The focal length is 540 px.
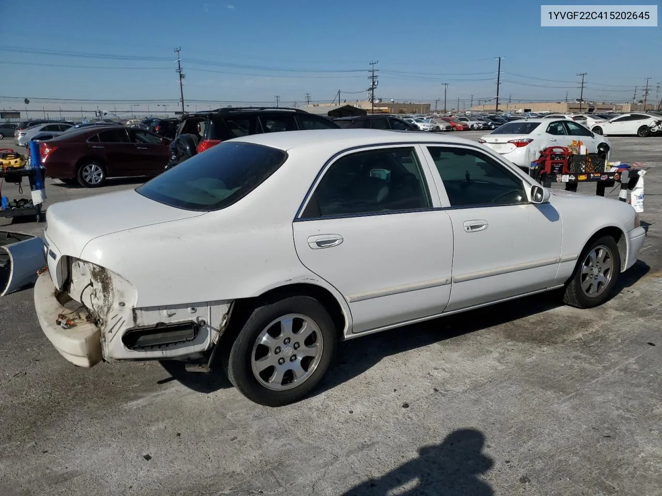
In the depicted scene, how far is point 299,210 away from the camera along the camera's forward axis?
3268 millimetres

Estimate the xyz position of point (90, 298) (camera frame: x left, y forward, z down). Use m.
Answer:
(1.34, 3.04, 0.28)

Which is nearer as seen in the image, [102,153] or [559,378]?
[559,378]

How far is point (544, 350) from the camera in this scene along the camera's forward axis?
4.18 m

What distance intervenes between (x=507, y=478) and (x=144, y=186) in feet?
10.1

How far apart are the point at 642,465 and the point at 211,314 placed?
2403 mm

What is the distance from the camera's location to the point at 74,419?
324 cm

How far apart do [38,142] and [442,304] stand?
11192 millimetres

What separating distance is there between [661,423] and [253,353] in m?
2.42

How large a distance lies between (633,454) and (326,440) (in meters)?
1.65

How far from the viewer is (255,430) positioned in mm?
3139

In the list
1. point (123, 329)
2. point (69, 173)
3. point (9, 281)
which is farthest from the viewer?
point (69, 173)

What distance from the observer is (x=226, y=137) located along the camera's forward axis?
10.2 m

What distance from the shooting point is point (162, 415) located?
327cm

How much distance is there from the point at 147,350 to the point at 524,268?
2845 mm

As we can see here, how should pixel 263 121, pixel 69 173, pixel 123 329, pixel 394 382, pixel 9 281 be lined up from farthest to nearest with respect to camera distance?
1. pixel 69 173
2. pixel 263 121
3. pixel 9 281
4. pixel 394 382
5. pixel 123 329

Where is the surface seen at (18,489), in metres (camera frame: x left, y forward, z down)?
(1.52, 2.64, 1.17)

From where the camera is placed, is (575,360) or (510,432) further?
(575,360)

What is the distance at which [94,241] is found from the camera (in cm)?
283

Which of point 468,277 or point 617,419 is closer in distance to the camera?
point 617,419

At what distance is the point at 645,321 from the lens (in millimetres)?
4738

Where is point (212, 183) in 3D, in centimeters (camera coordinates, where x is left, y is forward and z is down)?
(77, 355, -42)

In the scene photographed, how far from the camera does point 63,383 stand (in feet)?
12.0
